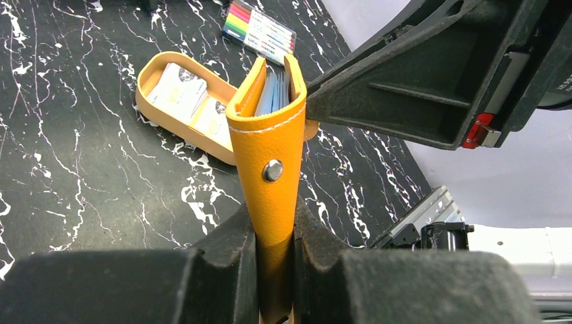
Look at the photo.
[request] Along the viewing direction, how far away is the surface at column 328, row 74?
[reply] 6.5 inches.
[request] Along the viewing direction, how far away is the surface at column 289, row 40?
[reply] 23.4 inches.
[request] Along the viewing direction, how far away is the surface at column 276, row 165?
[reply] 3.1 inches.
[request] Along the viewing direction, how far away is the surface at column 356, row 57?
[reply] 6.2 inches.
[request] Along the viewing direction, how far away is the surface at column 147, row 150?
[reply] 14.7 inches.
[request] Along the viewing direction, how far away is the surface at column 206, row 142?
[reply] 15.3 inches.
